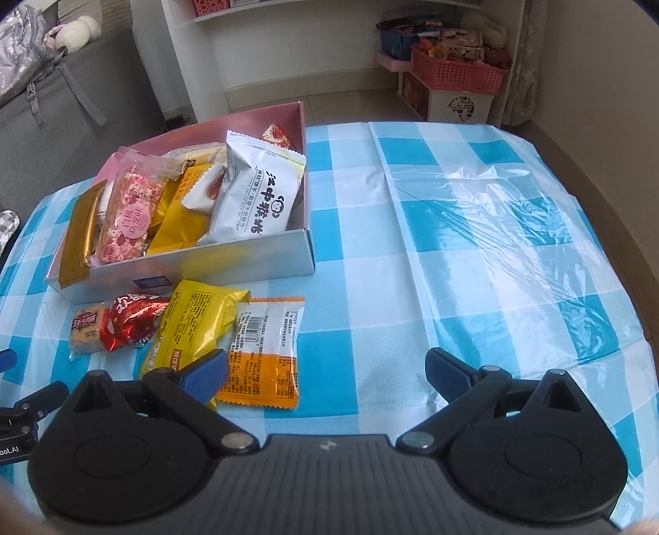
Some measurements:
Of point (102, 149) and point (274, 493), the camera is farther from point (102, 149).
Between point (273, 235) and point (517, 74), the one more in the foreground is point (273, 235).
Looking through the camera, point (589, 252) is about 8.3 inches away.
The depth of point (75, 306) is 9.0 inches.
